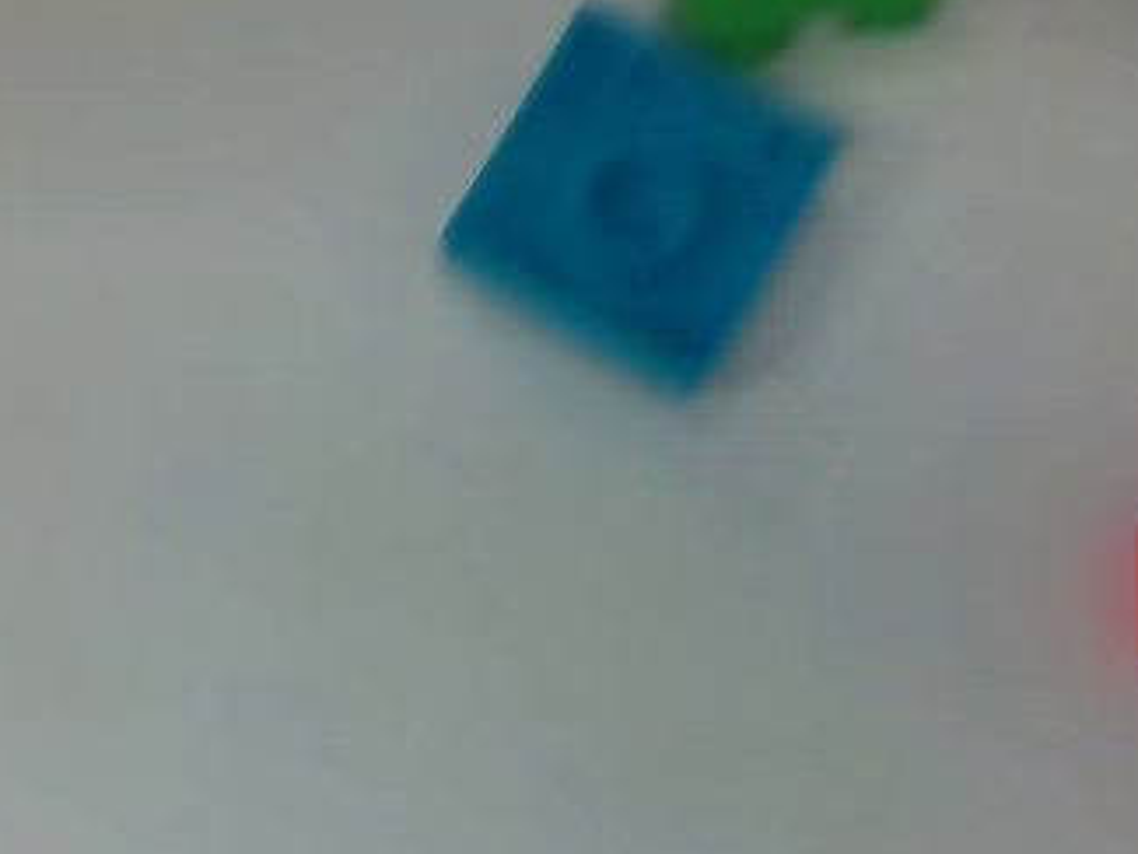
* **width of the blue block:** 3cm
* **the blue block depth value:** 23cm
